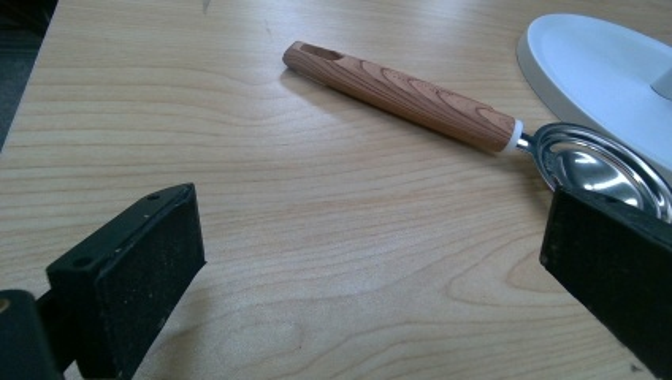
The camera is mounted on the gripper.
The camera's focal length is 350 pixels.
Query: If the arm reached for the image centre instead of the wooden handle, which way would it need to shift to reach the wooden handle, left or right?
a: left
b: right
Result: b
Query: With the gripper at the image centre, which of its sides is less likely to bump the wooden handle, left or right?
a: left
b: right
Result: a
